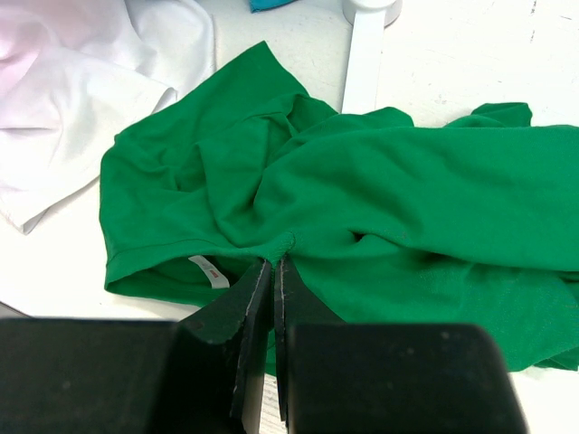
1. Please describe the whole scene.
A crumpled piece of green fabric lies across a white surface, with the tips of a black gripper closed at its near edge. White and pale pink fabric lies in the upper left corner. At the top edge are a small piece of something blue and a white fixture with a rounded end and a straight bar.
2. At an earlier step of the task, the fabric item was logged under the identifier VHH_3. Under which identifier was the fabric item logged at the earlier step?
The fabric item was logged under the identifier VHH_3.
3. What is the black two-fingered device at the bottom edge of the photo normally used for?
Gripping and picking up objects.
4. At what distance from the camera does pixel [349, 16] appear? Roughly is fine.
About 36 centimeters.
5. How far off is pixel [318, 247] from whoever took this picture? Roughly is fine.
About 23 centimeters.
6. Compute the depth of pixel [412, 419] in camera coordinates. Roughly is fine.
About 3 centimeters.
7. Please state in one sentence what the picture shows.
The picture shows a black gripper at the edge of a rumpled green cloth on a white surface, with paler fabric lying nearby.
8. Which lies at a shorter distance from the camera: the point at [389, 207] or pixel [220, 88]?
The point at [389, 207].
